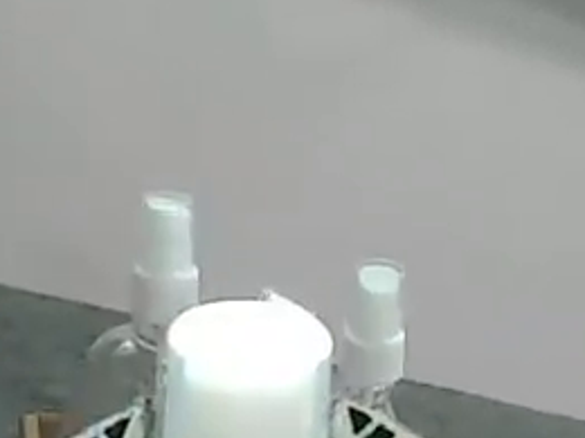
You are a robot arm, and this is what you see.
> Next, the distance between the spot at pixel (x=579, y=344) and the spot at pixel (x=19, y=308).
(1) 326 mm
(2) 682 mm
(1)
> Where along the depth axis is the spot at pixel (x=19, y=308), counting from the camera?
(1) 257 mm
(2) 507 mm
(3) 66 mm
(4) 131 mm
(2)
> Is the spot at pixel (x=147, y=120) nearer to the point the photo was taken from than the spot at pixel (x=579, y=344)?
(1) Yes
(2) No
(1)
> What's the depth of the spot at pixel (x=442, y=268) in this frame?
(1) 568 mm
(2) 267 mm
(1)
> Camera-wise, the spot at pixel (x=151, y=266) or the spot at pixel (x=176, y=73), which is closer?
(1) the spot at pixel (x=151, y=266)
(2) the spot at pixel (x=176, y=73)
(1)
